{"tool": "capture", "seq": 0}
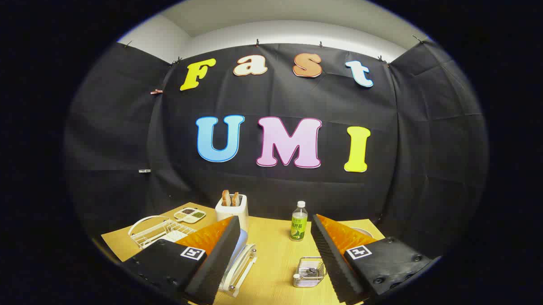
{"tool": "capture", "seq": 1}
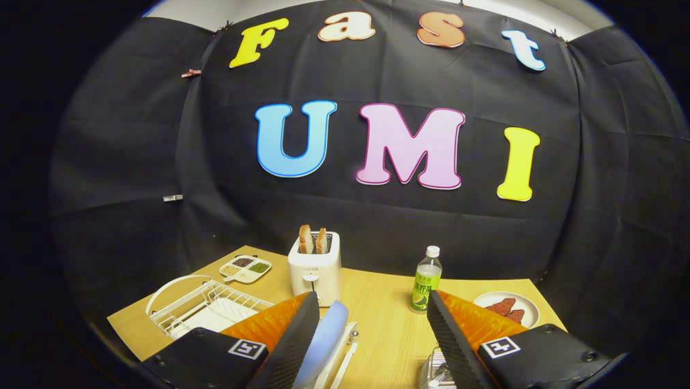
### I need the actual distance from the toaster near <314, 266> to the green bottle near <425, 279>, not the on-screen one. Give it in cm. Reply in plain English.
The distance from the toaster near <314, 266> to the green bottle near <425, 279> is 24.8 cm.

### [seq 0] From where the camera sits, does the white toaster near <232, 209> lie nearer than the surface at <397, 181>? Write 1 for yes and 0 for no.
1

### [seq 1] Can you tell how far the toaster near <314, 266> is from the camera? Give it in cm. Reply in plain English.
The toaster near <314, 266> has a depth from the camera of 47.0 cm.

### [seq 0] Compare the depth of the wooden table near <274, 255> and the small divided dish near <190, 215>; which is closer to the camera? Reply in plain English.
Of the wooden table near <274, 255> and the small divided dish near <190, 215>, the shallower in depth is the wooden table.

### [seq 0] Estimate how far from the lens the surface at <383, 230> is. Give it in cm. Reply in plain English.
Measured from the camera, the surface at <383, 230> is 66.1 cm away.

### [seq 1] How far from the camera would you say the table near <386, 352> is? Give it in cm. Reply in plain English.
The depth of the table near <386, 352> is 33.7 cm.

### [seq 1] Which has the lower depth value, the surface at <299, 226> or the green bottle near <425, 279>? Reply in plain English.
Measured from the camera, the closer of the surface at <299, 226> and the green bottle near <425, 279> is the green bottle near <425, 279>.

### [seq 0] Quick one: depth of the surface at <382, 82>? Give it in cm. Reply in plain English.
From where the picture was taken, the surface at <382, 82> is about 72.9 cm away.

